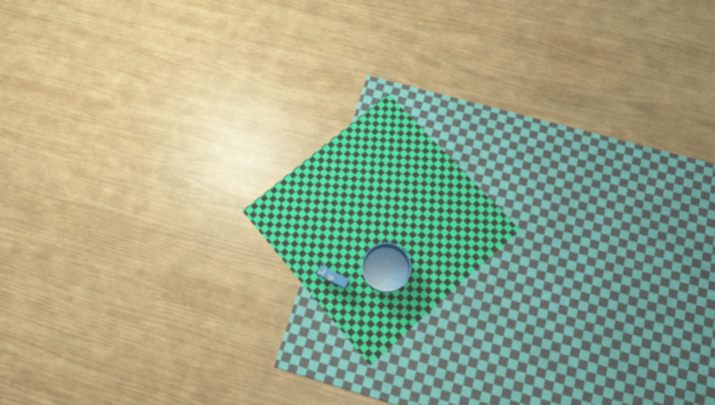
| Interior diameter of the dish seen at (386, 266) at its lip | 9.4 centimeters |
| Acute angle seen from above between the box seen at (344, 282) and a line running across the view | 27° |
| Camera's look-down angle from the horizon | 74° |
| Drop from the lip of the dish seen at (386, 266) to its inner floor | 3.6 centimeters |
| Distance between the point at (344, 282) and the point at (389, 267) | 10.0 centimeters |
